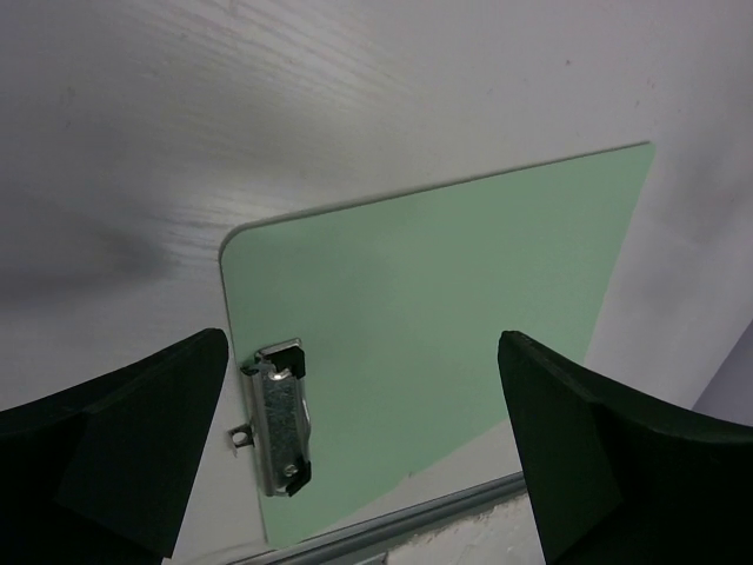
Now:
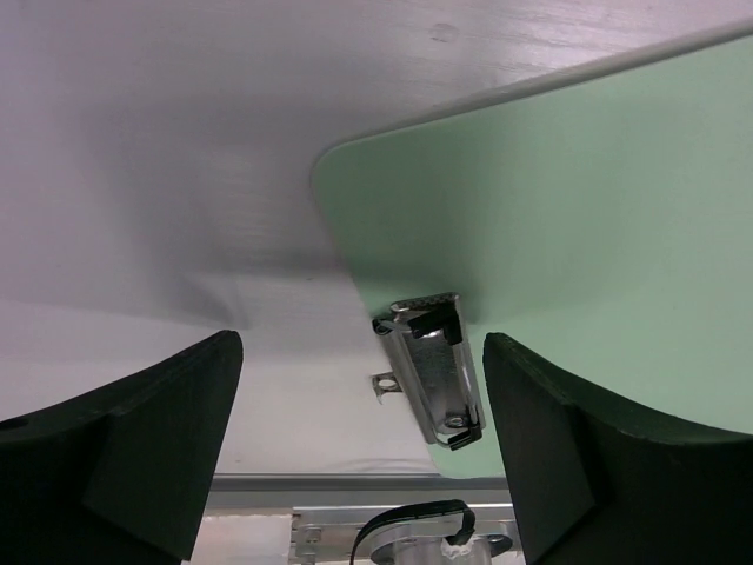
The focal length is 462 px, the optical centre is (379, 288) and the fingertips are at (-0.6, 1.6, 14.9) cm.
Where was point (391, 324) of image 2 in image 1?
[257, 365]
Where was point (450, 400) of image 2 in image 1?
[287, 446]
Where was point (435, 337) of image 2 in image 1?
[284, 378]
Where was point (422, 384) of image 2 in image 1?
[270, 430]
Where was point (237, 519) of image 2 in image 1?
out of view
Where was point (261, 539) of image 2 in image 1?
out of view
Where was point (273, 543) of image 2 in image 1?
out of view
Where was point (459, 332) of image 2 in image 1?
[303, 368]
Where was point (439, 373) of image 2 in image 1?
[283, 417]
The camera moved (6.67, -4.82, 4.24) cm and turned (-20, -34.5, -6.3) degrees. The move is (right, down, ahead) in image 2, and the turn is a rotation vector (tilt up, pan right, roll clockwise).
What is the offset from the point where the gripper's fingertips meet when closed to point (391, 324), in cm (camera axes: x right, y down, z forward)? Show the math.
In image 1: (257, 365)
Lens distortion: small
Without the rotation = (257, 365) rotated by (20, 34.5, 6.3) degrees = (549, 199)
Parallax in x = 549 - 391 = 158 px
Pixels from centre = 549 - 379 = 170 px
Depth = (focal length × move right - pixels from centre × move ahead) / parallax = (462 × 6.67 - 170 × 4.24) / 158 = (3081.54 - 720.8) / 158 = 2360.74 / 158 = 14.9 cm
Right of the camera = (x - centre x) × depth / focal length = (391 - 379) × 14.9 / 462 = 0.4 cm
Down from the camera = (y - centre y) × depth / focal length = (324 - 288) × 14.9 / 462 = 1.2 cm
From the fingertips = (right, down, depth) - fingertips = (0.4, 1.2, 14.9) - (-0.6, 1.6, 14.9) = (1.0, -0.4, 0.0) cm
Is that point where the fingertips would close? yes
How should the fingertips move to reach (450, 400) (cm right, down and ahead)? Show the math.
In image 1: (287, 446)
Lens distortion: small
Without the rotation = (287, 446) rotated by (20, 34.5, 6.3) degrees = (569, 284)
Parallax in x = 569 - 450 = 119 px
Pixels from centre = 569 - 379 = 190 px
Depth = (focal length × move right - pixels from centre × move ahead) / parallax = (462 × 6.67 - 190 × 4.24) / 119 = (3081.54 - 805.6) / 119 = 2275.94 / 119 = 19.1 cm
Right of the camera = (x - centre x) × depth / focal length = (450 - 379) × 19.1 / 462 = 2.9 cm
Down from the camera = (y - centre y) × depth / focal length = (400 - 288) × 19.1 / 462 = 4.6 cm
From the fingertips = (right, down, depth) - fingertips = (2.9, 4.6, 19.1) - (-0.6, 1.6, 14.9) = (3.5, 3.0, 4.2) cm
Is that point where the fingertips would close? no
